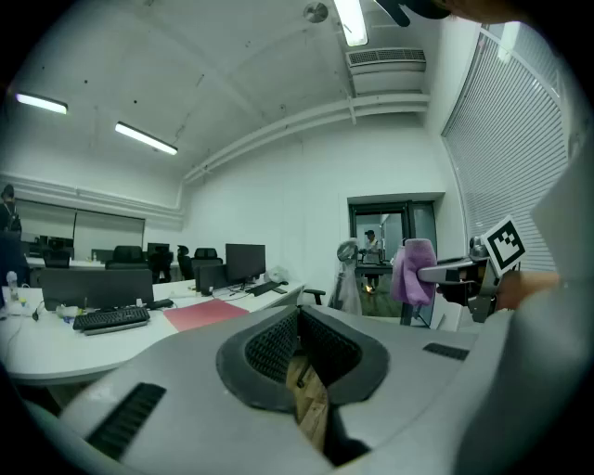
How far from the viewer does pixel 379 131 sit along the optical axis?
1.484m

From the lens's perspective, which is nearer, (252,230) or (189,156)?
(252,230)

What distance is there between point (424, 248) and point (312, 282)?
159.4cm

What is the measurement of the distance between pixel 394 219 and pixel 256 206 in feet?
6.959

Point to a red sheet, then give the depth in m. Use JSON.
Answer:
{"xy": [204, 314], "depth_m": 0.727}

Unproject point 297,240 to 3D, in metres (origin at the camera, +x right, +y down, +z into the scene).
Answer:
(-0.002, 0.056, 1.846)

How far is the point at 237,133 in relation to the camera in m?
2.268

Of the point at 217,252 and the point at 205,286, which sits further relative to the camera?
the point at 217,252

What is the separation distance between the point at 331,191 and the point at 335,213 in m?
0.299

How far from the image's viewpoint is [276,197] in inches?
80.73

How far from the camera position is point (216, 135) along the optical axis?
2229mm

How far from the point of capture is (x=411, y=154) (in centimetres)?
129.9

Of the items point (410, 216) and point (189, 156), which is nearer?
point (410, 216)

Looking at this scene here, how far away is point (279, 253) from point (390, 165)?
6.030 feet

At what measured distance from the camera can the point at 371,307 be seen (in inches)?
101.41

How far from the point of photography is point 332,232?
65.19 inches

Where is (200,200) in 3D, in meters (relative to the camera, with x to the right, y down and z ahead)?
(-2.356, -0.873, 2.977)

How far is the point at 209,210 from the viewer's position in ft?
9.074
